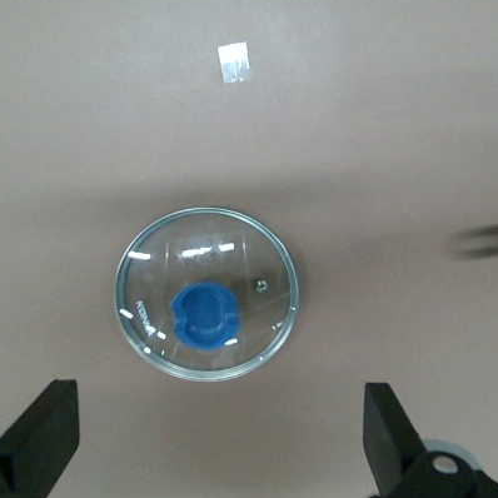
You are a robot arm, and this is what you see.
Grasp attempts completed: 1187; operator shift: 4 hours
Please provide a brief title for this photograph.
Round Lid Beneath a Gripper
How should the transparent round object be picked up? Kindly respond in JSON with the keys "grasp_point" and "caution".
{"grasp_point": "the blue knob at the centre", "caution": "grip gently and avoid knocking the rim, as it may be breakable"}
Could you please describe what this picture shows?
A round transparent lid with a blue knob rests on a plain greyish-beige surface, with a small shiny piece of clear material above it and dark gripper jaws at the lower edge.
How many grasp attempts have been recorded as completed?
1187 grasp attempts
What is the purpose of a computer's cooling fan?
It moves air to carry heat away from the components and prevent overheating.
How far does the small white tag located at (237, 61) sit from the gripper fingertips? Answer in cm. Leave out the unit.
31.2
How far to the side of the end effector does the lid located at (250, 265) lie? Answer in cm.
0.7 right
